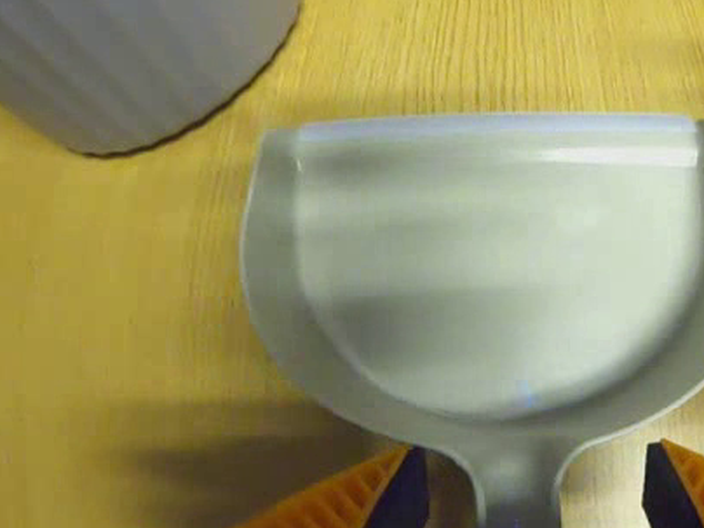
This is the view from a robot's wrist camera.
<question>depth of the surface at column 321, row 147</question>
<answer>18.3 centimeters</answer>
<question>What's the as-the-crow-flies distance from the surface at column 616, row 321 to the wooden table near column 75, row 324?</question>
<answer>21.6 centimeters</answer>
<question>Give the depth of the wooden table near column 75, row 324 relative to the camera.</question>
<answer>22.4 centimeters</answer>
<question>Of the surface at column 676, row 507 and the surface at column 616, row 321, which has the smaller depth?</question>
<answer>The surface at column 676, row 507</answer>
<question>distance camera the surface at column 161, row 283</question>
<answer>21.7 centimeters</answer>
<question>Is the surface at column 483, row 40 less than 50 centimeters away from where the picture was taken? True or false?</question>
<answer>True</answer>
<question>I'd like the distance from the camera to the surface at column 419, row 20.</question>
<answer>22.6 centimeters</answer>
